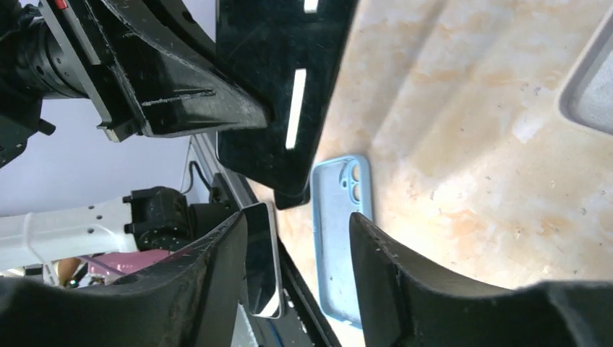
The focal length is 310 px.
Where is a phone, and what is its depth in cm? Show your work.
Position in the image: (262, 265)
Endpoints: (261, 202), (265, 316)
Size in pixels = sqrt((265 - 261)^2 + (316 - 202)^2) = 114 px
Actual size: about 14.7 cm
Depth = focal length * actual size / size in pixels = 310 * 14.7 / 114 = 40.0 cm
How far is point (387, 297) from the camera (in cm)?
8.1
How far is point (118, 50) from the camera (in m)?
0.171
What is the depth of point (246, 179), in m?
0.489
